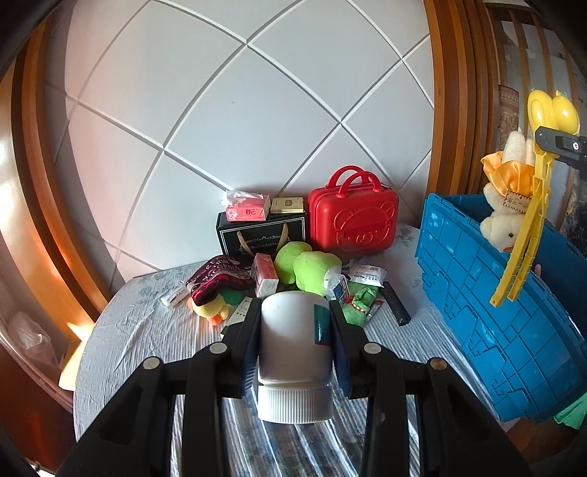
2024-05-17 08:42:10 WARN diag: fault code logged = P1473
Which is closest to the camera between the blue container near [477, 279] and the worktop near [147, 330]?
the blue container

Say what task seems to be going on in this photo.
The gripper seems to be picking up or moving a white bottle.

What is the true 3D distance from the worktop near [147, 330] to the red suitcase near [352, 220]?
71.5 centimetres

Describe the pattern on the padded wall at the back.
It has pale lines crossing diagonally to form large diamond shapes.

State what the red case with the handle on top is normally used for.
It is normally used for storing and carrying personal items.

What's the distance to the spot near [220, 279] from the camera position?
52.7 centimetres

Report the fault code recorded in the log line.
P1473

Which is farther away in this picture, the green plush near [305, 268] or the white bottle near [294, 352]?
the green plush

